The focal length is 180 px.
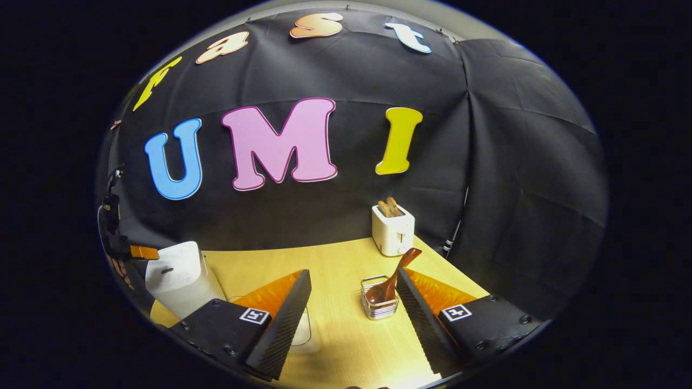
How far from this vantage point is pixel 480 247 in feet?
1.982

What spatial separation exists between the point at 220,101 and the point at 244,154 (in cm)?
22.8

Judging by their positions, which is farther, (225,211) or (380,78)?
(225,211)

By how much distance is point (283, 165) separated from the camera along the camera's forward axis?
50.3 centimetres

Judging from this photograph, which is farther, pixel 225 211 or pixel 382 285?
pixel 225 211

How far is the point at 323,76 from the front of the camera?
1.349 ft

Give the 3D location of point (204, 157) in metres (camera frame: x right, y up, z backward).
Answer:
(-0.457, 0.154, -0.399)

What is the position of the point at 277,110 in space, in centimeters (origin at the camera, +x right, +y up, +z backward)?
(-20.5, 29.9, -41.9)

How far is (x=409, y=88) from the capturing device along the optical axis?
498 millimetres

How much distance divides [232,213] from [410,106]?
80.0 cm

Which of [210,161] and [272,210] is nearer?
[210,161]

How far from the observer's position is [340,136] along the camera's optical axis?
20.59 inches

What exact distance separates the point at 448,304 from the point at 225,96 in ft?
2.179

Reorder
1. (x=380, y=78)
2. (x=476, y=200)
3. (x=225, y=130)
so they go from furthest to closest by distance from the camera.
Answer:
(x=476, y=200) > (x=380, y=78) > (x=225, y=130)

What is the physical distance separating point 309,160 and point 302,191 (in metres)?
0.126

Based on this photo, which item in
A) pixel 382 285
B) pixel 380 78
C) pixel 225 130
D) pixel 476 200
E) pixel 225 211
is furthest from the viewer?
pixel 476 200

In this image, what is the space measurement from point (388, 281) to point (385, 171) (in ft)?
1.500

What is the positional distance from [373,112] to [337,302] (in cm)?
68.1

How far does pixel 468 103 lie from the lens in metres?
0.554

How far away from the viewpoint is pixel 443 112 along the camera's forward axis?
57.5 centimetres

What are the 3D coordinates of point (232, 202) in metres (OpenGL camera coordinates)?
(-0.397, -0.012, -0.511)

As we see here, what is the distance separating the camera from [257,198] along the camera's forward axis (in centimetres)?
53.4

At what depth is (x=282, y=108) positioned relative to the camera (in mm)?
422
